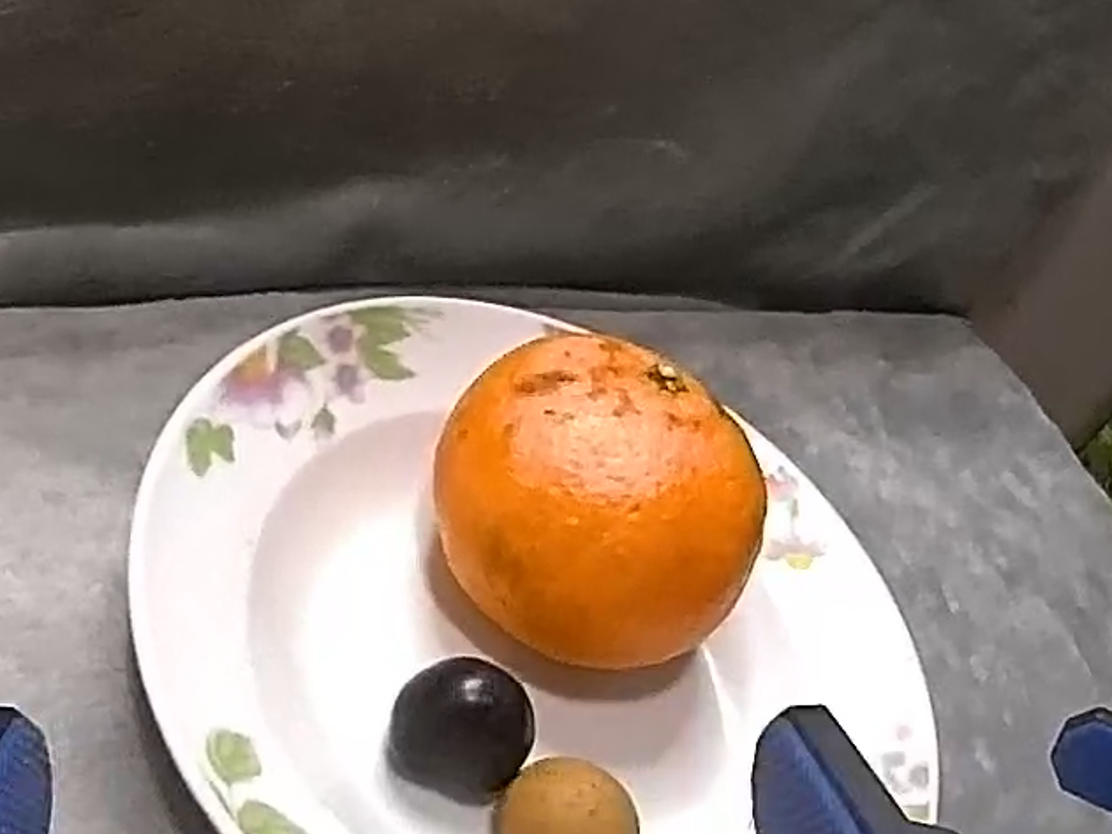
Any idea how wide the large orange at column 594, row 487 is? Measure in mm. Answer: Around 70mm across.
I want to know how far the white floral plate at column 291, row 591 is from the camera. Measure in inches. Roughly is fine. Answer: Roughly 9in from the viewpoint.
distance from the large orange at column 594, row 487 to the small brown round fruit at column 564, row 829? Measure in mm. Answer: Roughly 64mm.
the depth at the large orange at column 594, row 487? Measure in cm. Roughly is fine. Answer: 20cm from the camera.
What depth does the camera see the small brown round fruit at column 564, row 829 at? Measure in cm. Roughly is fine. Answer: Roughly 18cm from the viewpoint.
